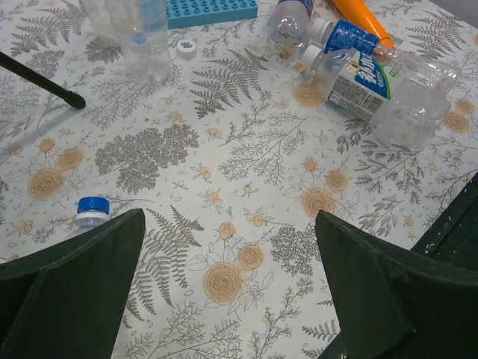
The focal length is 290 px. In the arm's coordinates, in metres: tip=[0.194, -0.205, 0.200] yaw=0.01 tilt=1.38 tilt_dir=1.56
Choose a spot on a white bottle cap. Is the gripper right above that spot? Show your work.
White bottle cap: pixel (319, 26)
Going straight down, the gripper lands at: (217, 281)
Error right in the image ≈ 0.141 m
Error up in the image ≈ 0.357 m
Image right, in the arm's axes = (cos(yaw), sin(yaw)) = (cos(0.01), sin(0.01)) = (1.000, 0.010)
Image up, in the arm's axes = (-sin(yaw), cos(yaw)) = (-0.010, 1.000)
Move = error right · image right + error up · image up = 0.141 · (1.000, 0.010) + 0.357 · (-0.010, 1.000) = (0.137, 0.358) m
Target = tip + move = (0.194, -0.205) + (0.137, 0.358) = (0.331, 0.153) m
Distance to move = √(0.137² + 0.358²) = 0.383 m
Lined up (within 0.02 m)? 0.383 ≥ 0.02, so no
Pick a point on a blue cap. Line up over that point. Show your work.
Blue cap: pixel (88, 203)
Going straight down, the gripper lands at: (217, 281)
Error right in the image ≈ -0.132 m
Error up in the image ≈ 0.064 m
Image right, in the arm's axes = (cos(yaw), sin(yaw)) = (cos(0.01), sin(0.01)) = (1.000, 0.010)
Image up, in the arm's axes = (-sin(yaw), cos(yaw)) = (-0.010, 1.000)
Move = error right · image right + error up · image up = -0.132 · (1.000, 0.010) + 0.064 · (-0.010, 1.000) = (-0.133, 0.063) m
Target = tip + move = (0.194, -0.205) + (-0.133, 0.063) = (0.061, -0.142) m
Distance to move = √((-0.133)² + 0.063²) = 0.147 m
Lined up already (within 0.02 m)? 0.147 ≥ 0.02, so no
